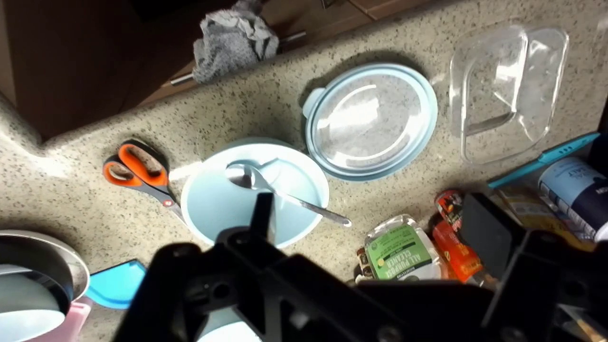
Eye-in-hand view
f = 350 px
the kitchen counter at (256, 109) observed depth (inches) = 18
the spoon at (308, 207) distance from lens (inches) = 18
camera-to-spot at (430, 26) distance (inches) = 17
the spot at (224, 97) camera distance (inches) = 17
the light-blue bowl at (213, 204) z distance from camera (inches) = 19
